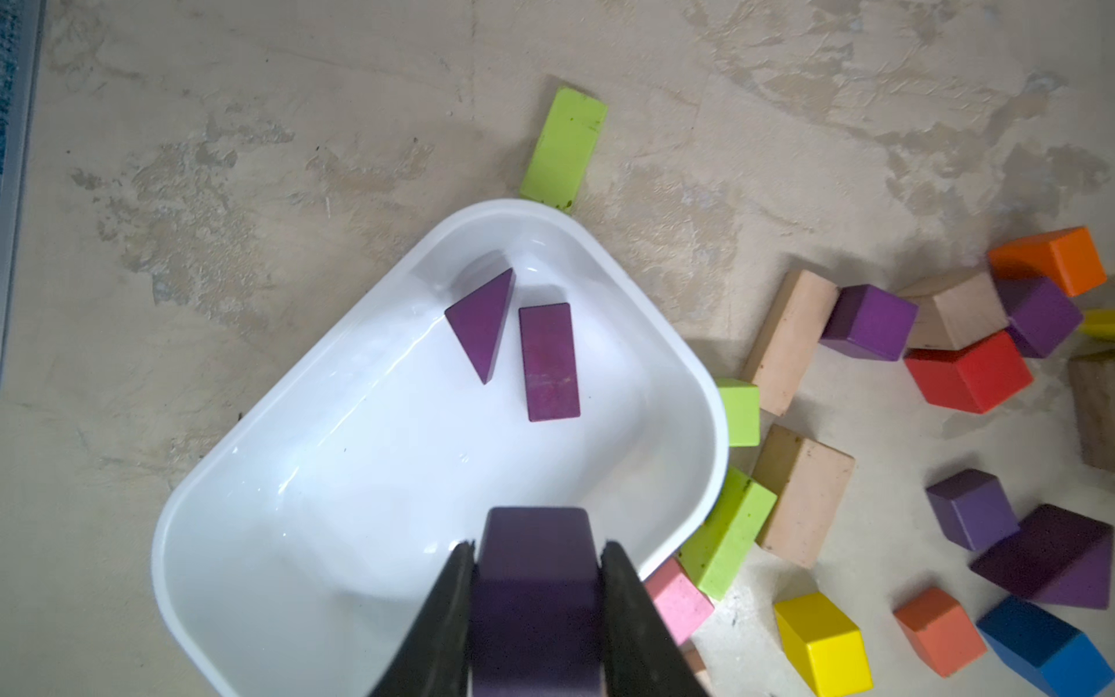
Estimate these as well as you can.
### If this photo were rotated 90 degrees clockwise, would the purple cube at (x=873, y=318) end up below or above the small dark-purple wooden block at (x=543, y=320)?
Below

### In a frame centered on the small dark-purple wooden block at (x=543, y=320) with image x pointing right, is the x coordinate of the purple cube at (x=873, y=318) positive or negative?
Positive

